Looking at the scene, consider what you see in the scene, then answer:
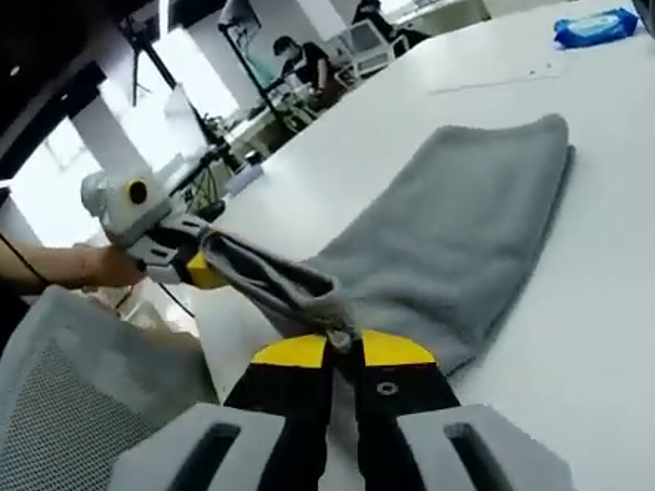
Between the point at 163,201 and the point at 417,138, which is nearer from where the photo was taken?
the point at 163,201

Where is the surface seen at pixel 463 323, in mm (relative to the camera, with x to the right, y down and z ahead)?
(83, 51, 178)

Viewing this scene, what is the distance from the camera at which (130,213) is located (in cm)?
25.9

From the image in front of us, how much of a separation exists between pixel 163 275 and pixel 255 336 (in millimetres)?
111

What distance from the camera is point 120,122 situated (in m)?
3.562

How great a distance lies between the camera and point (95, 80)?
320.1 cm

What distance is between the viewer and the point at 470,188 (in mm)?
262

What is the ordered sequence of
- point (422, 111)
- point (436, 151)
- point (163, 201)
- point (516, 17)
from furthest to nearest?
1. point (516, 17)
2. point (422, 111)
3. point (436, 151)
4. point (163, 201)

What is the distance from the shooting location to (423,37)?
257.2cm

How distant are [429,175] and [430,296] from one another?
0.164m

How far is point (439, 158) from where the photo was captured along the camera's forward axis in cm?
32.2

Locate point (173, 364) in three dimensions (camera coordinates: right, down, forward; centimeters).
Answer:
(-16.5, 13.6, 29.5)

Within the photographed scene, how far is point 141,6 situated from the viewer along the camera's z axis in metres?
2.422

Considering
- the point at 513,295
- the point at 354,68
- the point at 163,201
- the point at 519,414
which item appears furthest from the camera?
the point at 354,68

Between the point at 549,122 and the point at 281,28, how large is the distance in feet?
16.597

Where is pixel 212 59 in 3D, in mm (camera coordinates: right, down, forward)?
(-1790, -2731, 3881)

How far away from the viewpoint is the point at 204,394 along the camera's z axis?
0.281 m

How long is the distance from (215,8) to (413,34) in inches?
130.52

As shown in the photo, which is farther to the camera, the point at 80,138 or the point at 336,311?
the point at 80,138

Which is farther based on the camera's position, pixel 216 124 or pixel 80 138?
pixel 80 138

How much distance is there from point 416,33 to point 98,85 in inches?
174.39

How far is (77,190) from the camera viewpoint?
11.713ft

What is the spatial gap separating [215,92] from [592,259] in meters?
4.869
